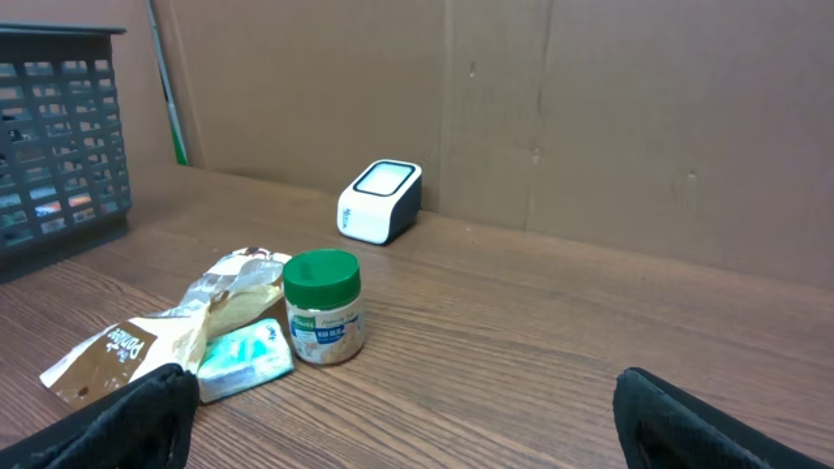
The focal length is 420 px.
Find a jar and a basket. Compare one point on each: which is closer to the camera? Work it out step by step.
Jar: pixel (322, 282), depth ≈ 34.5 cm
Basket: pixel (65, 186), depth ≈ 53.6 cm
Depths: 34.5 < 53.6
Closer to the camera: jar
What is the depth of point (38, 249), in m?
0.53
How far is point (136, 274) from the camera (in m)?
0.52
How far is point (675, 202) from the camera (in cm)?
53.9
